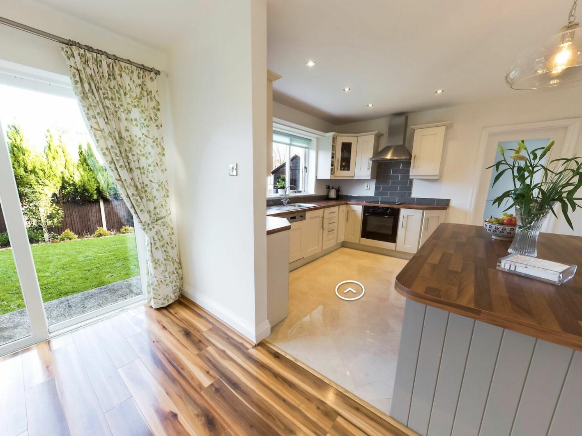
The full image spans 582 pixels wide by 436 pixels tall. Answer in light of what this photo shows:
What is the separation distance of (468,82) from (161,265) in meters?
3.79

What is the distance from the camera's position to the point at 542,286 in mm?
995

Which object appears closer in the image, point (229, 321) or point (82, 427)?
point (82, 427)

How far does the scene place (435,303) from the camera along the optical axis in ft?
2.81

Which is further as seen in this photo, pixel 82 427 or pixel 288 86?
pixel 288 86

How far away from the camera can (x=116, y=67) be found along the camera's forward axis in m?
1.60

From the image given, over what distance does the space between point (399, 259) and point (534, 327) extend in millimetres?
3071

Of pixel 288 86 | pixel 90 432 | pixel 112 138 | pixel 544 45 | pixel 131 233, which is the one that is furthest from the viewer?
pixel 288 86

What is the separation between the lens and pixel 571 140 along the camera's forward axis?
2914 millimetres

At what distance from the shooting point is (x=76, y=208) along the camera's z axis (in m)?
1.70

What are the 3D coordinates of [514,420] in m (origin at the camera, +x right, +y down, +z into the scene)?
(0.87, 0.81, 0.96)

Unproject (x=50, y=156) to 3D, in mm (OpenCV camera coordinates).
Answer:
(-1864, -468, 1548)

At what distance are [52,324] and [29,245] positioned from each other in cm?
69

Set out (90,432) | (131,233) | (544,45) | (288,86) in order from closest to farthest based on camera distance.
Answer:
(90,432)
(544,45)
(131,233)
(288,86)

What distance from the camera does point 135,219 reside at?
1860mm

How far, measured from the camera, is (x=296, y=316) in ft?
6.73

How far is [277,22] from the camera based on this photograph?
5.21ft

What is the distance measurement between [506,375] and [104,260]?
276cm

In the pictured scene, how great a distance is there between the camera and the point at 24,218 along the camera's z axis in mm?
1449

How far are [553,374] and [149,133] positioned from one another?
2726 millimetres

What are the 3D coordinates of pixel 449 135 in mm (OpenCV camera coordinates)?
(2308, -1237, 3534)

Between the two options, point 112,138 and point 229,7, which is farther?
point 112,138

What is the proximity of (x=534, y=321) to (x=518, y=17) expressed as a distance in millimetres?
2025
